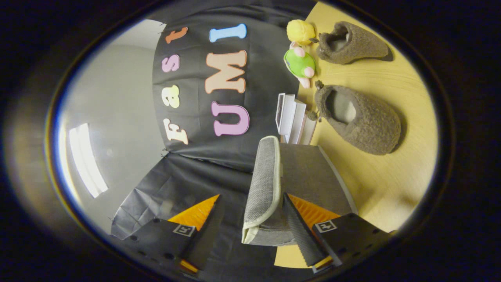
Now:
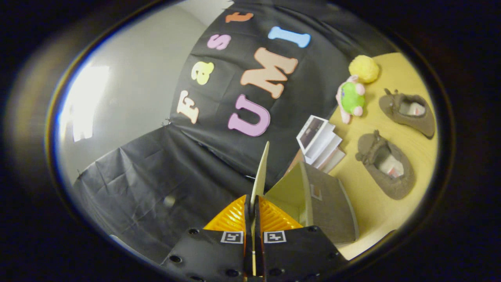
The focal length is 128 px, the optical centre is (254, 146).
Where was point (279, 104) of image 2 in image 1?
[249, 96]
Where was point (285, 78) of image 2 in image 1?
[242, 71]
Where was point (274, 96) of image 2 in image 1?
[240, 91]
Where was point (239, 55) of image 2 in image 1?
[194, 68]
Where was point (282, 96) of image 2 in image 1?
[248, 87]
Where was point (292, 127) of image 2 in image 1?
[271, 112]
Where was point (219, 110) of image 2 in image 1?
[202, 123]
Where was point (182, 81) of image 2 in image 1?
[159, 111]
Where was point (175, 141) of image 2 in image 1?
[179, 165]
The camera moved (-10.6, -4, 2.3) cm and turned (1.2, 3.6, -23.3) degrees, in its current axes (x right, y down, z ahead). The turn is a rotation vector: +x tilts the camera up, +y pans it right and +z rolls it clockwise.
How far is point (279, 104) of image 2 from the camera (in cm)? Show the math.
In image 1: (249, 96)
Lens distortion: too large to triangulate
Estimated depth: about 83.2 cm
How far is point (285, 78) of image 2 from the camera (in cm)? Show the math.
In image 1: (242, 71)
Lens distortion: too large to triangulate
Estimated depth: about 72.7 cm
